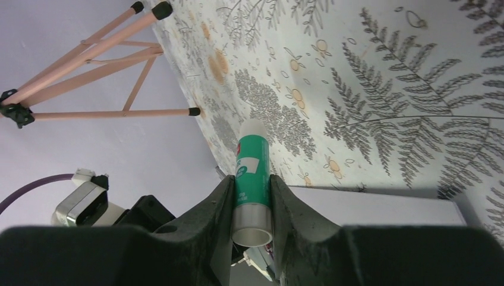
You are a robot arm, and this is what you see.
object width the green-and-white glue stick: 17mm.
the green-and-white glue stick distance from lens: 112mm.
